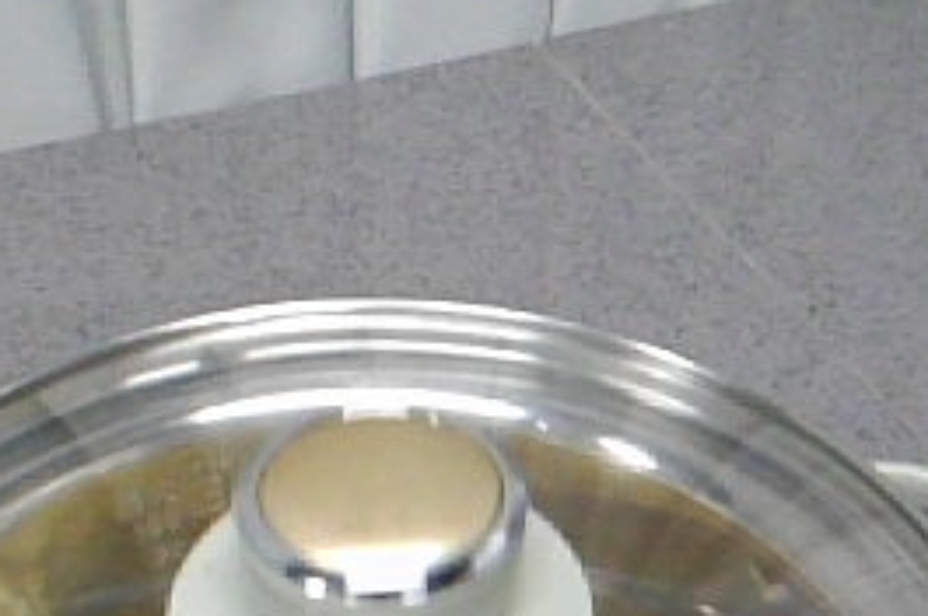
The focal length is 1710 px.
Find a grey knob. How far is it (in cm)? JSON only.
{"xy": [379, 526], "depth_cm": 26.0}
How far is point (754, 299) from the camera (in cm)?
63.2
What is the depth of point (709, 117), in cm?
72.0
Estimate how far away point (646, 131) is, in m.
0.708
